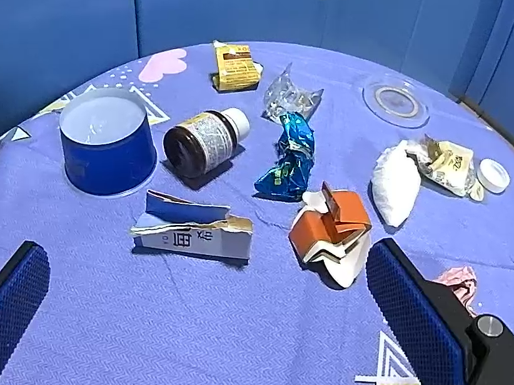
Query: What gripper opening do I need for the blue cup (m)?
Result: 0.070 m
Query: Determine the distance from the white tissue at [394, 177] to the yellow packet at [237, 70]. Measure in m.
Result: 0.193 m
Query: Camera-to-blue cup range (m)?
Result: 0.274 m
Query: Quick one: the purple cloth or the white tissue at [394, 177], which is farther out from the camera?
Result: the white tissue
